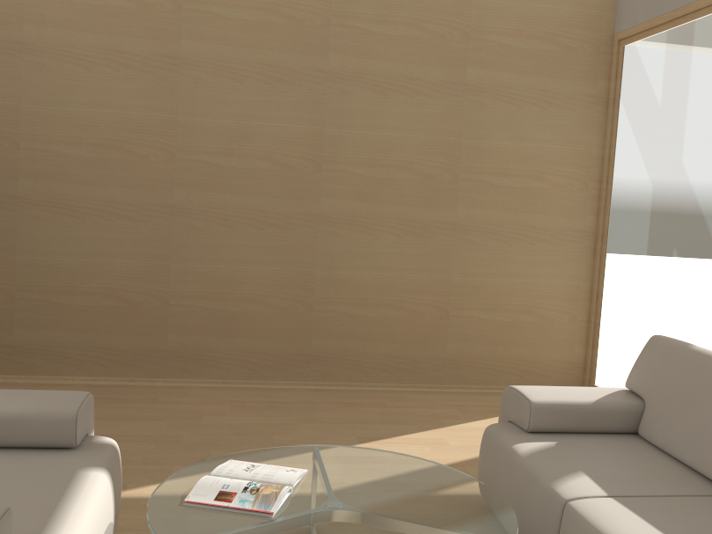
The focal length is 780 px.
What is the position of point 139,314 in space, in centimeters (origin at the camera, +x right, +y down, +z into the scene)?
(-148, 33, 538)

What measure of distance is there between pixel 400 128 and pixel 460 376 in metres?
1.87

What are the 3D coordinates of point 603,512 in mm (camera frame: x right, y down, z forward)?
(797, 791, 2510)

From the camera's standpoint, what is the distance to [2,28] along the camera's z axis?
16.6ft

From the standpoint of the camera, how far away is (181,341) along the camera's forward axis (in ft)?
17.8

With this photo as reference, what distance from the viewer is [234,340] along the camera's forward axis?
216 inches

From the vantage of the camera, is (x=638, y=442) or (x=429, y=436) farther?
(x=429, y=436)

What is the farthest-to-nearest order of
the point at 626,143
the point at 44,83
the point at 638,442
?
the point at 626,143 > the point at 44,83 > the point at 638,442

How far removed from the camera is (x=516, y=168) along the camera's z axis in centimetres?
569

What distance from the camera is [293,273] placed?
5509mm

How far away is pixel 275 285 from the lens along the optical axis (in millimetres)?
5501

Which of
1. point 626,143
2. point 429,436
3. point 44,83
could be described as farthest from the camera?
point 626,143

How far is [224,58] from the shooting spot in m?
5.30

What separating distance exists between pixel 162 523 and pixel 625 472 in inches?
65.7

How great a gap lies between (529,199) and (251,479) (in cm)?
367

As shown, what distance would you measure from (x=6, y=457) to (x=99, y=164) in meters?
2.94

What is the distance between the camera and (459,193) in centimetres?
564

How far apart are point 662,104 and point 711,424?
2.80 meters

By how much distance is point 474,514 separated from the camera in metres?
2.56

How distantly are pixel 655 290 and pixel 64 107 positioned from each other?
4056 millimetres

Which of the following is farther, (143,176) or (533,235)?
(533,235)

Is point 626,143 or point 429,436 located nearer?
point 429,436

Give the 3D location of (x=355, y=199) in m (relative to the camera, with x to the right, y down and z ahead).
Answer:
(-0.01, -0.48, 5.53)
